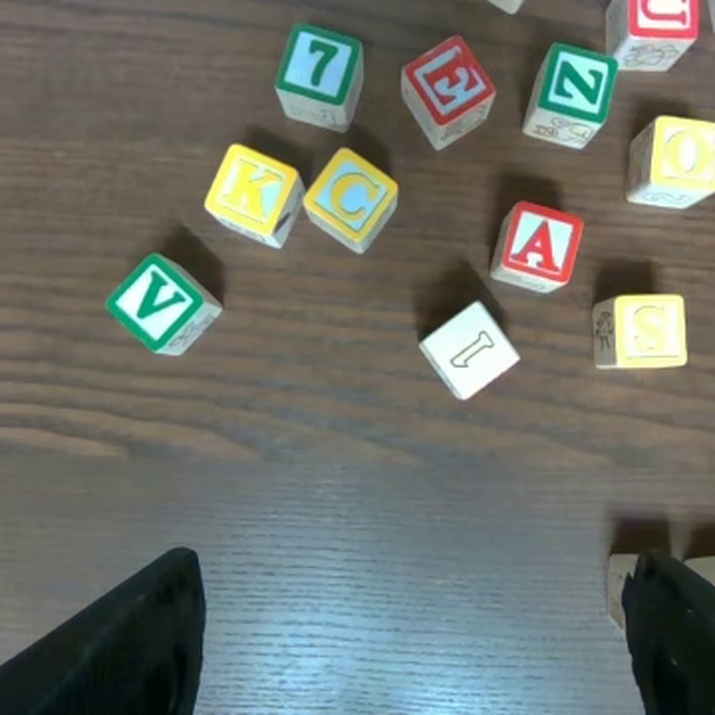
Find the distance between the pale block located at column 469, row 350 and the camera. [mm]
about 265 millimetres
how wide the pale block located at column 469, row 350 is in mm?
about 30 millimetres
